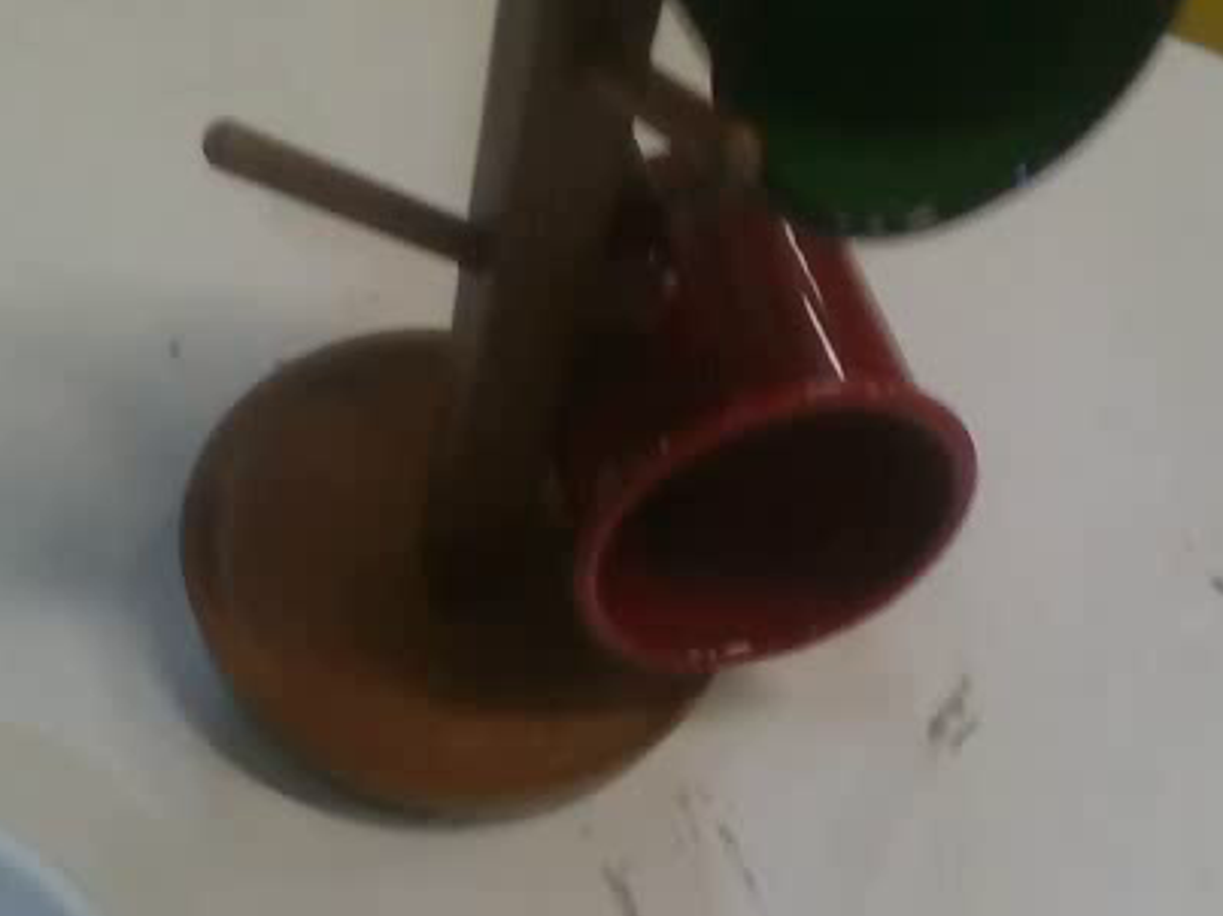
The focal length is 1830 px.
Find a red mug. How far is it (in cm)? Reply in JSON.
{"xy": [766, 480], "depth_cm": 47.7}
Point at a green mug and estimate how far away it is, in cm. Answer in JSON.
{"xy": [902, 107], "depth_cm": 33.2}
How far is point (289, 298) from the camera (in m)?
0.53
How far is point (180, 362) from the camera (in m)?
0.51
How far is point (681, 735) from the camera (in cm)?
48.6
